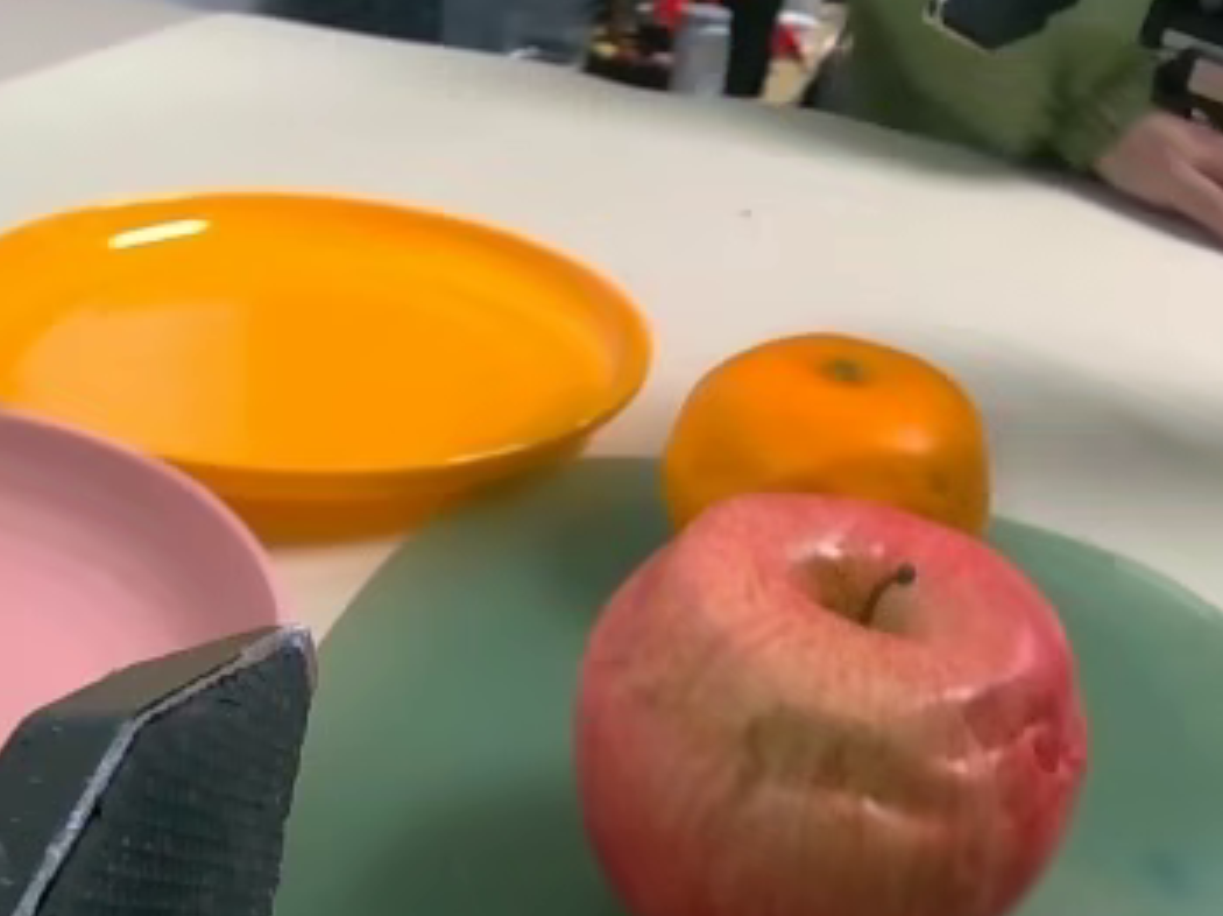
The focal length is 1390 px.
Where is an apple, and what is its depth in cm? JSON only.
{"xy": [826, 704], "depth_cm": 18.7}
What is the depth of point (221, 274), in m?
0.449
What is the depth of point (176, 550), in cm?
28.9
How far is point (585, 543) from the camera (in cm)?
33.8
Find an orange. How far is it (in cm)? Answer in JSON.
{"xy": [819, 410], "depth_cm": 29.9}
